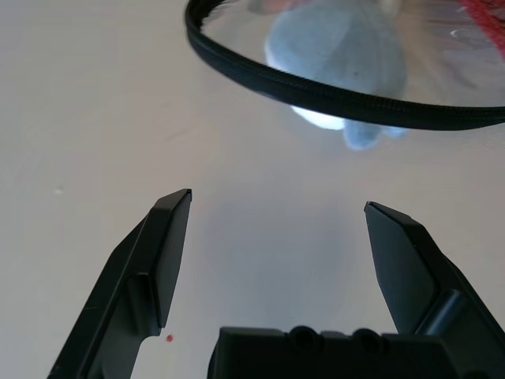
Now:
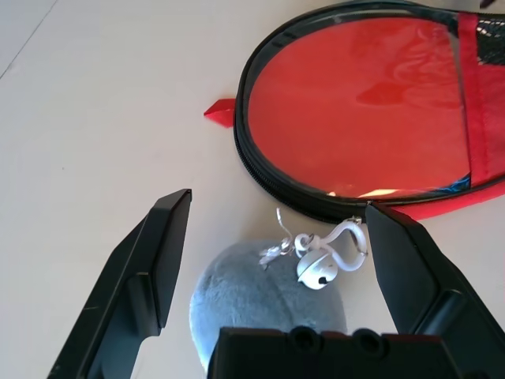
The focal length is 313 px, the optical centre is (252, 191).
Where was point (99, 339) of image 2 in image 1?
on the gripper
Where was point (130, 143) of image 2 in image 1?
out of view
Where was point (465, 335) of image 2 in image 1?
on the gripper
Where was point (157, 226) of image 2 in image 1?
on the gripper
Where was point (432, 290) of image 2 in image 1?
on the gripper
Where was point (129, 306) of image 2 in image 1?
on the gripper
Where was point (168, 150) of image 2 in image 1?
out of view
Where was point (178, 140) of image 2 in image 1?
out of view
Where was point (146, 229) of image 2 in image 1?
on the gripper
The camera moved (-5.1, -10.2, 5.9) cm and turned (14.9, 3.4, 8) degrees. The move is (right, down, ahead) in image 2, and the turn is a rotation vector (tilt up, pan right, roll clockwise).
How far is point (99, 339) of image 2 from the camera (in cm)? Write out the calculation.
Match in image 1: it moves with the camera, so can't triangulate
Depth by eye ≈ 6.2 cm
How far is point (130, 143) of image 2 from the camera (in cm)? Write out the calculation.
Match in image 1: out of view, so can't triangulate
Depth by eye ≈ 25.9 cm
